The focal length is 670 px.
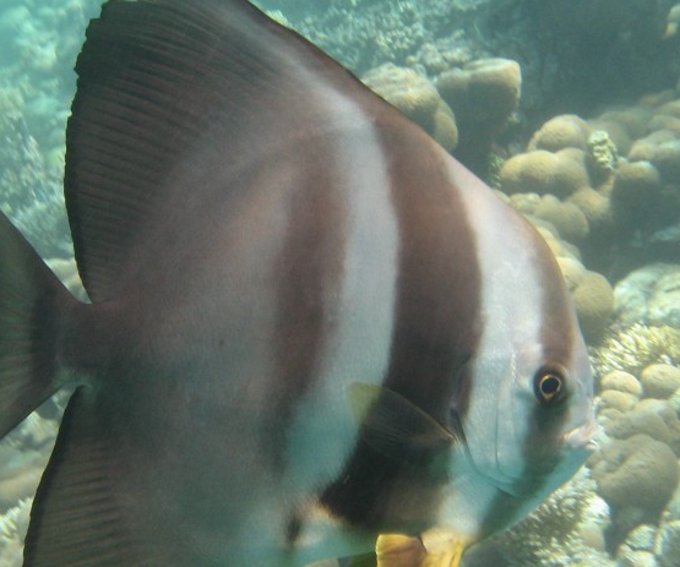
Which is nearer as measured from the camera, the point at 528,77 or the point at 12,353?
the point at 12,353

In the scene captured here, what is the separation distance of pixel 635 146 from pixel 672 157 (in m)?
0.35

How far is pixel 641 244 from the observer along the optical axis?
6.12 m

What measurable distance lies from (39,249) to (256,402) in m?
8.38

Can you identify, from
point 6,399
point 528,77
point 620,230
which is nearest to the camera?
point 6,399

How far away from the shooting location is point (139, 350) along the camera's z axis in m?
0.82

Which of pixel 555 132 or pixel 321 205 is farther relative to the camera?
pixel 555 132

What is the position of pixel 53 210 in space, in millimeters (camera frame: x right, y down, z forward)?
(-3650, -936, 8366)

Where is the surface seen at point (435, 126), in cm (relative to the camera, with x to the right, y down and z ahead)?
(82, -136, 587)

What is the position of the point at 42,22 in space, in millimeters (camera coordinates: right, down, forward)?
(-7891, -6910, 17547)

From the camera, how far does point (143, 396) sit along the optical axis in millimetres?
819

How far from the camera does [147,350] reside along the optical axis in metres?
0.82

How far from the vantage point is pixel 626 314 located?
5360 mm

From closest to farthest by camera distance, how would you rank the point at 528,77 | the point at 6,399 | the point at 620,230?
the point at 6,399, the point at 620,230, the point at 528,77

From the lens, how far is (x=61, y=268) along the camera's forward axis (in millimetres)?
6177

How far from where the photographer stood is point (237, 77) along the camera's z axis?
2.93 ft

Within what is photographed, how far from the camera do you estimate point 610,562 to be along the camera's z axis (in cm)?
371

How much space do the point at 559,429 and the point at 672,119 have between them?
6.92m

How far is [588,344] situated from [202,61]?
4.59 meters

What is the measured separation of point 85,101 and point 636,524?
404cm

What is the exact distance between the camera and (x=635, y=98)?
7.83m

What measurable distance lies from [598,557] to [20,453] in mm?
4453

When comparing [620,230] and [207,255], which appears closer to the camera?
[207,255]
